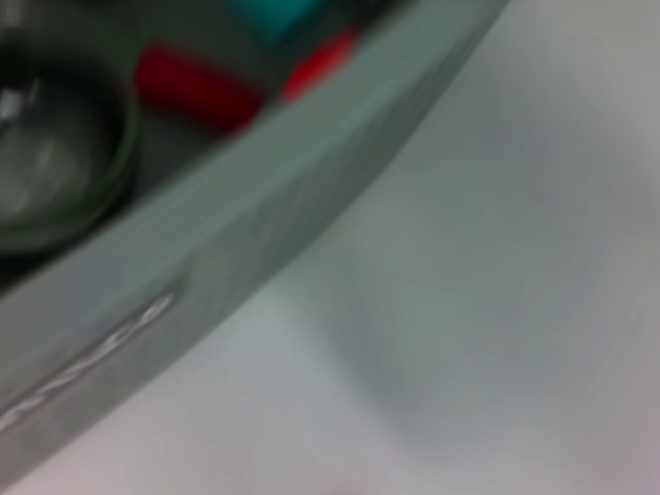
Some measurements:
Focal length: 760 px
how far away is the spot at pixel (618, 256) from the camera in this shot approximately 32.2 centimeters
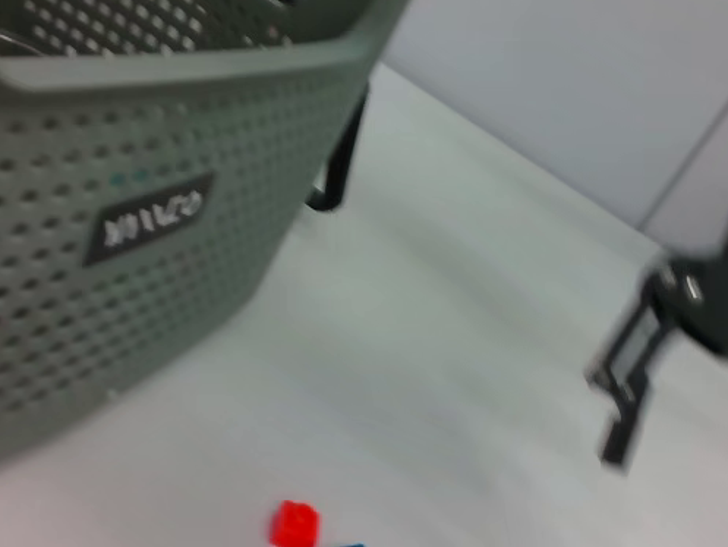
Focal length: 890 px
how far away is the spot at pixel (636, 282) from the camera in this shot approximately 76.9 centimeters
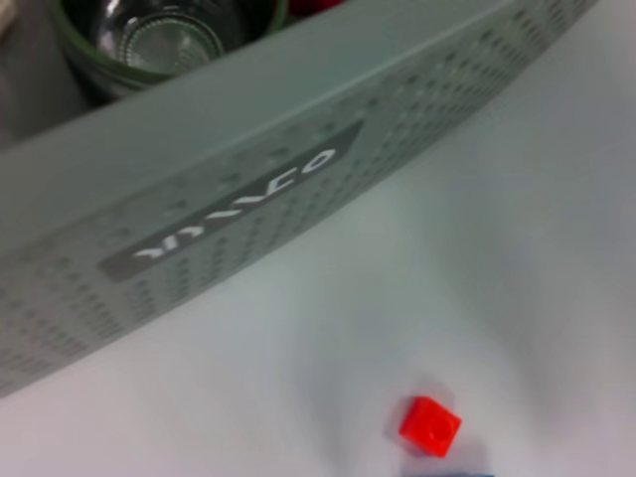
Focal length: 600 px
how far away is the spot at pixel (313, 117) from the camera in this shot approximately 10.1 centimeters
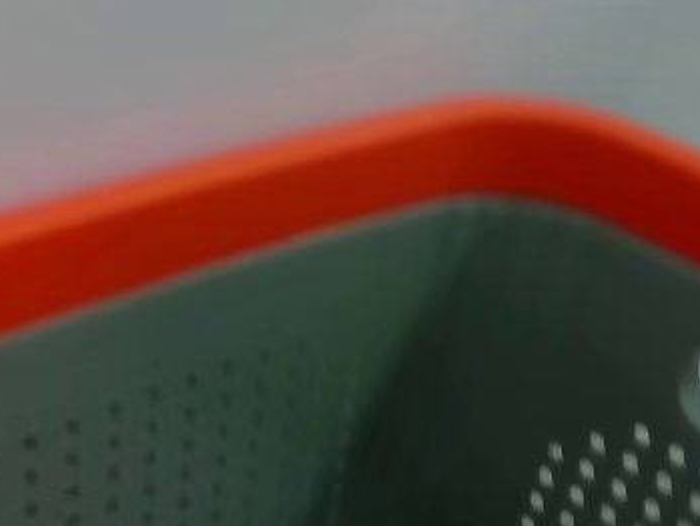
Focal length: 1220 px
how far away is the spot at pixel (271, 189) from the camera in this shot approximately 25.8 centimeters
